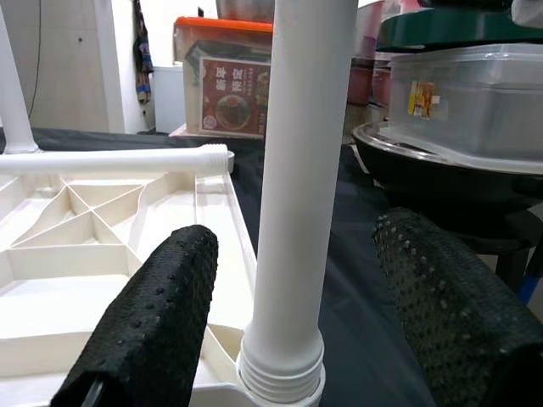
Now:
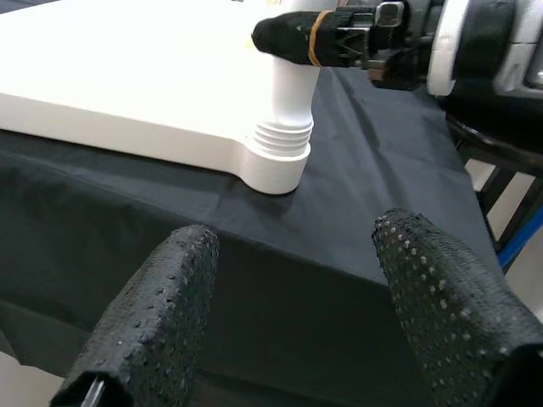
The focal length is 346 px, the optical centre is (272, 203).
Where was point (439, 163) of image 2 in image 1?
hidden
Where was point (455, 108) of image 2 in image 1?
hidden
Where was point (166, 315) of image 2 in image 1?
on the gripper
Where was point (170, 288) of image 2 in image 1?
on the gripper
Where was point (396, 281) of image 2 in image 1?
on the gripper
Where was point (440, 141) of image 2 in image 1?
hidden
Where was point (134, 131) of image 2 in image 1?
out of view
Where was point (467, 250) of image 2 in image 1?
on the gripper
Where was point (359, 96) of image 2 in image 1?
hidden
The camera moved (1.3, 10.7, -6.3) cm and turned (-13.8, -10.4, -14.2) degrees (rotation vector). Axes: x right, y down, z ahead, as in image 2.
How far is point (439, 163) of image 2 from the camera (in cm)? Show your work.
In image 1: hidden, so can't triangulate
Depth ~ 37.3 cm
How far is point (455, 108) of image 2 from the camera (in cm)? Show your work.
In image 1: hidden, so can't triangulate
Depth ~ 49.8 cm
